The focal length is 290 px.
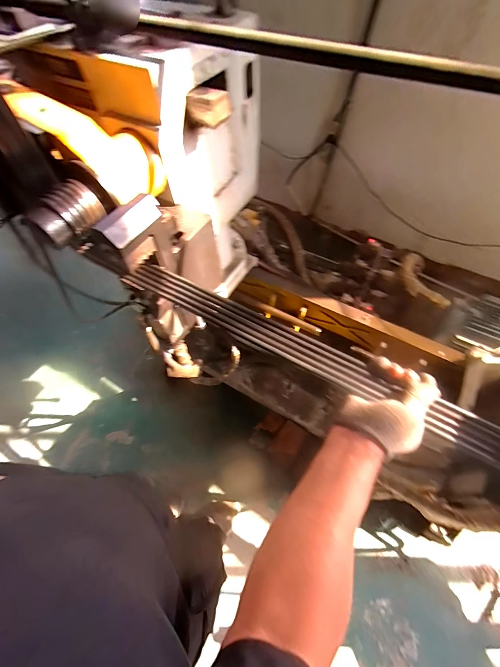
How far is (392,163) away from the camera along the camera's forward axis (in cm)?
159.4

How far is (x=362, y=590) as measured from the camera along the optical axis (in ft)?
3.653

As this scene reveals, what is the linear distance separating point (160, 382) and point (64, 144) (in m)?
1.231

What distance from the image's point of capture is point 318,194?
181.8cm

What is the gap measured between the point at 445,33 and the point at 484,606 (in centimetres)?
211.9

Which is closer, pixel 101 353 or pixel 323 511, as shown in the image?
pixel 323 511

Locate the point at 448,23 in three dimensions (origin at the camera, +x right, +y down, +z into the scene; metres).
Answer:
(0.726, -1.133, 1.055)

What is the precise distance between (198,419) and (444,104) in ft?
6.287

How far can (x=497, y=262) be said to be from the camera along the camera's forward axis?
1519 mm

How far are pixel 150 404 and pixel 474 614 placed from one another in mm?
1560

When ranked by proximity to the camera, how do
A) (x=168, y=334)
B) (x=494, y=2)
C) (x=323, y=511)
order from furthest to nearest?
1. (x=494, y=2)
2. (x=168, y=334)
3. (x=323, y=511)

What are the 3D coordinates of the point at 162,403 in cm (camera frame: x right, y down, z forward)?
(-46.0, 36.5, 151.6)

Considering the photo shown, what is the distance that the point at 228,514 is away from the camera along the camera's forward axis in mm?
1194

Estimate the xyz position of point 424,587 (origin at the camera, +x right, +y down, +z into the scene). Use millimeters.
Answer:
(667, 967, 1101)

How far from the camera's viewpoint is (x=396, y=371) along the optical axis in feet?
1.367

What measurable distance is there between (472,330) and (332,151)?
117.6 cm

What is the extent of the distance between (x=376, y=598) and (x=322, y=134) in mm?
2063

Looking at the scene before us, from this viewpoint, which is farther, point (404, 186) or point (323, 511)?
point (404, 186)

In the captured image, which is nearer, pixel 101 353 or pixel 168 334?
pixel 168 334

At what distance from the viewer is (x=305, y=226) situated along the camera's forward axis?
1.858m

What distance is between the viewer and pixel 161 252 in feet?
1.775

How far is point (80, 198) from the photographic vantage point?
0.501 m

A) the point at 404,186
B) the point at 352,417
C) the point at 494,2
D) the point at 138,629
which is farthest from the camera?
the point at 404,186
